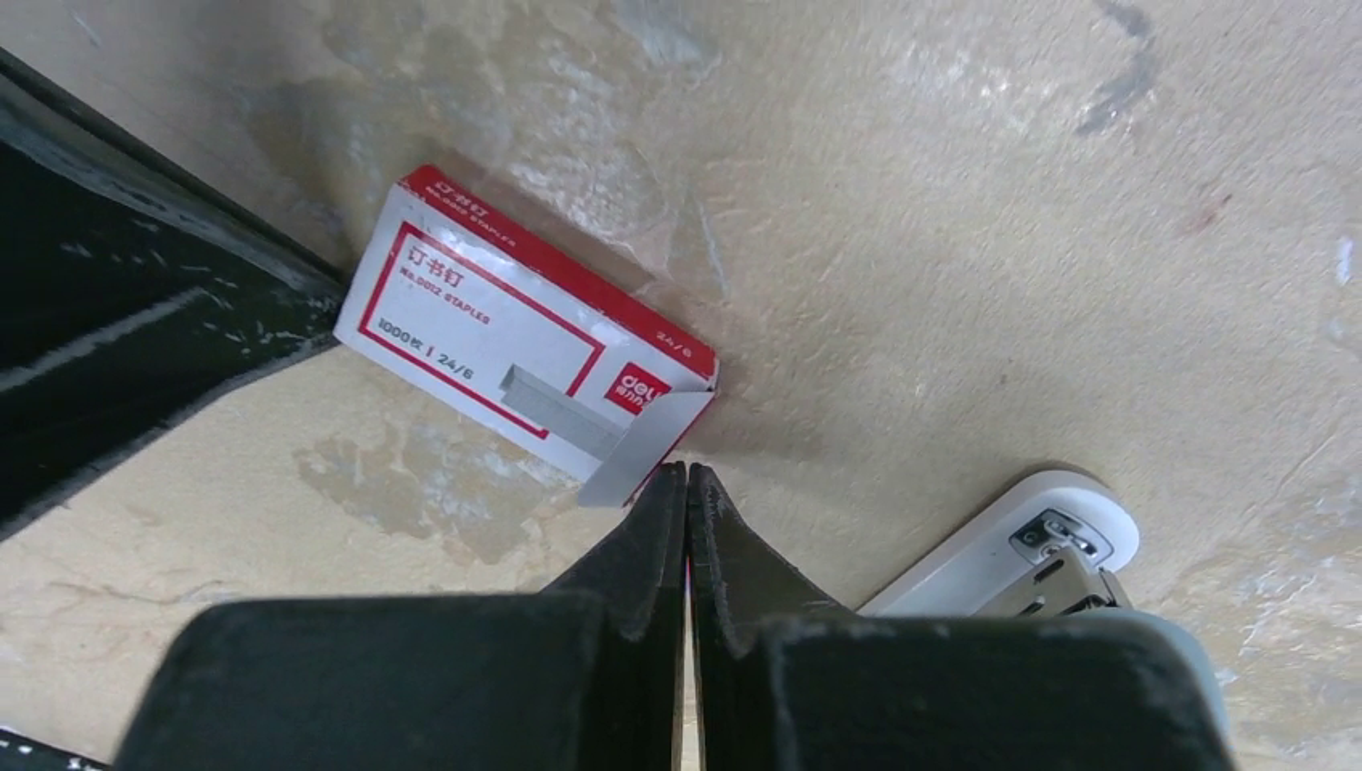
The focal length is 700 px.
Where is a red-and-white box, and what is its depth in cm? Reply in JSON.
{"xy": [474, 312], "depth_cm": 13.3}
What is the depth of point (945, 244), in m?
0.131
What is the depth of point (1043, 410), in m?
0.146
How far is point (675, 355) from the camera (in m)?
0.135
